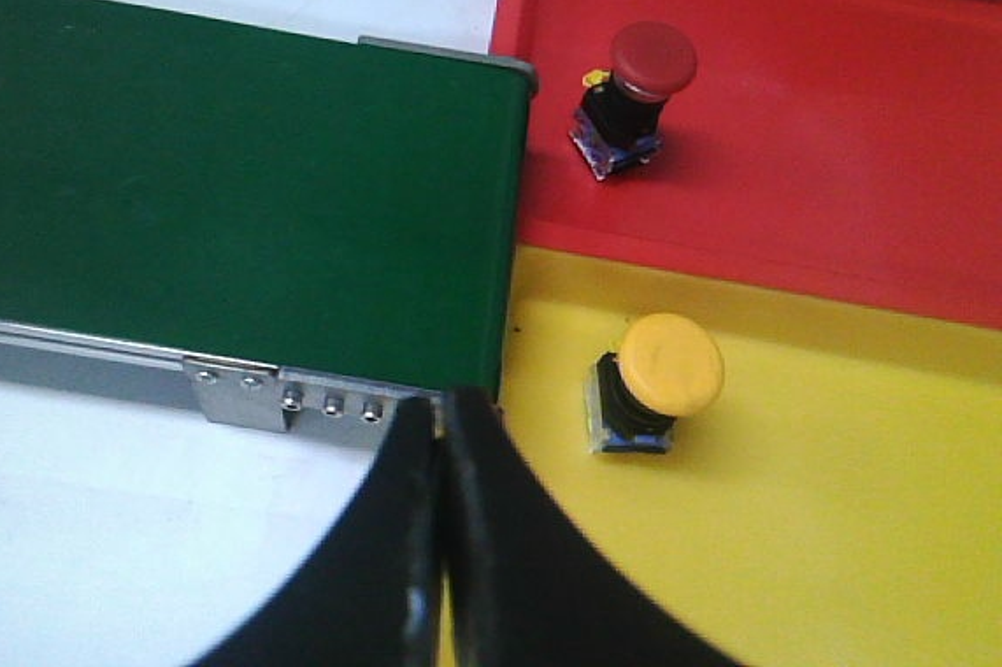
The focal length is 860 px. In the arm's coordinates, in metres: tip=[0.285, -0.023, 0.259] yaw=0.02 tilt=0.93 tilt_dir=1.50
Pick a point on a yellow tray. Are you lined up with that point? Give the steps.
Yellow tray: pixel (816, 525)
Spot straight below the gripper: below the image
Offset right in the image ≈ 0.174 m
Offset up in the image ≈ 0.051 m
Image right, in the arm's axes = (cos(yaw), sin(yaw)) = (cos(0.02), sin(0.02)) = (1.000, 0.020)
Image up, in the arm's axes = (-sin(yaw), cos(yaw)) = (-0.020, 1.000)
Move = offset right · image right + offset up · image up = 0.174 · (1.000, 0.020) + 0.051 · (-0.020, 1.000) = (0.173, 0.054) m
New position = tip + move = (0.285, -0.023) + (0.173, 0.054) = (0.458, 0.031) m
Distance to move = √(0.173² + 0.054²) = 0.181 m
Lined up (within 0.02 m)? 0.181 ≥ 0.02, so no
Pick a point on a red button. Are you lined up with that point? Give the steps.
Red button: pixel (653, 53)
Spot straight below the gripper: below the image
Offset right in the image ≈ 0.108 m
Offset up in the image ≈ 0.225 m
Image right, in the arm's axes = (cos(yaw), sin(yaw)) = (cos(0.02), sin(0.02)) = (1.000, 0.020)
Image up, in the arm's axes = (-sin(yaw), cos(yaw)) = (-0.020, 1.000)
Move = offset right · image right + offset up · image up = 0.108 · (1.000, 0.020) + 0.225 · (-0.020, 1.000) = (0.103, 0.227) m
New position = tip + move = (0.285, -0.023) + (0.103, 0.227) = (0.388, 0.204) m
Distance to move = √(0.103² + 0.227²) = 0.249 m
Lined up (within 0.02 m)? 0.249 ≥ 0.02, so no
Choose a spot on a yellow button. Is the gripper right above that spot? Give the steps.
Yellow button: pixel (672, 367)
Spot straight below the gripper: below the image
Offset right in the image ≈ 0.097 m
Offset up in the image ≈ 0.086 m
Image right, in the arm's axes = (cos(yaw), sin(yaw)) = (cos(0.02), sin(0.02)) = (1.000, 0.020)
Image up, in the arm's axes = (-sin(yaw), cos(yaw)) = (-0.020, 1.000)
Move = offset right · image right + offset up · image up = 0.097 · (1.000, 0.020) + 0.086 · (-0.020, 1.000) = (0.095, 0.088) m
New position = tip + move = (0.285, -0.023) + (0.095, 0.088) = (0.380, 0.065) m
Distance to move = √(0.095² + 0.088²) = 0.129 m
Lined up (within 0.02 m)? 0.129 ≥ 0.02, so no
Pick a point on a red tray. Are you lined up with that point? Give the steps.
Red tray: pixel (829, 165)
Spot straight below the gripper: below the image
Offset right in the image ≈ 0.222 m
Offset up in the image ≈ 0.227 m
Image right, in the arm's axes = (cos(yaw), sin(yaw)) = (cos(0.02), sin(0.02)) = (1.000, 0.020)
Image up, in the arm's axes = (-sin(yaw), cos(yaw)) = (-0.020, 1.000)
Move = offset right · image right + offset up · image up = 0.222 · (1.000, 0.020) + 0.227 · (-0.020, 1.000) = (0.217, 0.231) m
New position = tip + move = (0.285, -0.023) + (0.217, 0.231) = (0.502, 0.208) m
Distance to move = √(0.217² + 0.231²) = 0.317 m
Lined up (within 0.02 m)? 0.317 ≥ 0.02, so no
